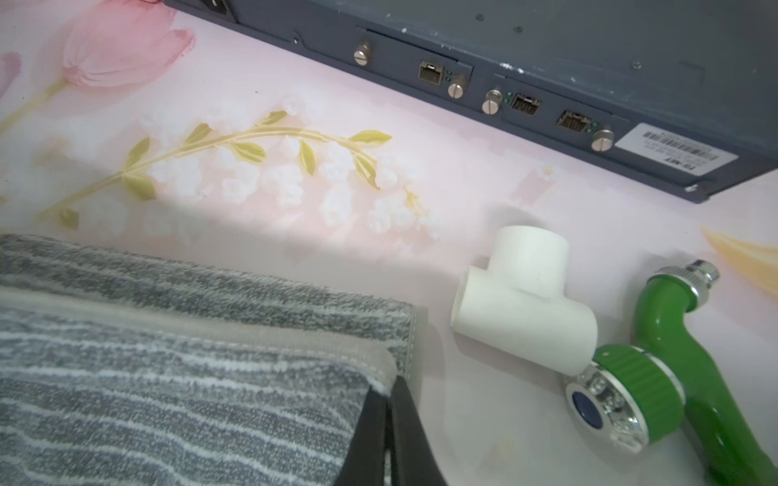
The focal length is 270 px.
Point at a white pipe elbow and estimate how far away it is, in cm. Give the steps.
Location: (514, 311)
Opposite edges: (513, 354), (559, 235)
Apparent size = √((559 - 513)² + (354 - 235)²) = 128 px
Physical size ≈ 5.9 cm
Depth = focal length × physical size / apparent size = 270 × 5.9 / 128 = 12.4 cm
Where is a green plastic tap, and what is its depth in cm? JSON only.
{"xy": [646, 383], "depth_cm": 11.7}
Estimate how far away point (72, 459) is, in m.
0.142
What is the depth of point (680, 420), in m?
0.117
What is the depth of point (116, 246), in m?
0.181
